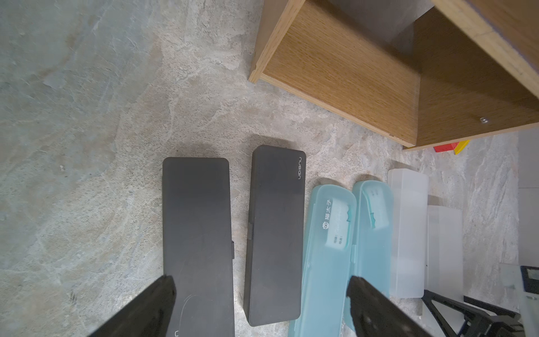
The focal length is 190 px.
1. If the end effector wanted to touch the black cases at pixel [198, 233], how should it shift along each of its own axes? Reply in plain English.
The gripper should go 6.6 centimeters left, 5.0 centimeters down and 8.7 centimeters forward.
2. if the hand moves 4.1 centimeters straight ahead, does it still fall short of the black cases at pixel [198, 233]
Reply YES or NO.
YES
